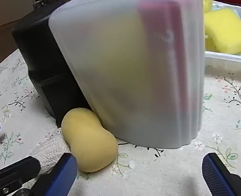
Query: Between pixel (94, 127) and pixel (23, 129), how much farther out is the latter (meters)?
Result: 0.070
Query: dist the frosted container near (135, 76) to pixel (134, 122) (meters)?
Result: 0.045
Query: Let me know whether the frosted container near (135, 76) is farther from the camera than 0.2 meters. Yes or no?
Result: no
Query: Can you tell how far pixel (164, 154) is from the camera (meters)?
Result: 0.154
Query: camera to pixel (186, 126) distance pls
Measure in meters.
Result: 0.139
Query: What is the depth value of pixel (132, 69) (meters)?
Result: 0.111
Query: What is the true 3D distance from pixel (94, 127) to pixel (186, 126) (meters)?
Result: 0.072
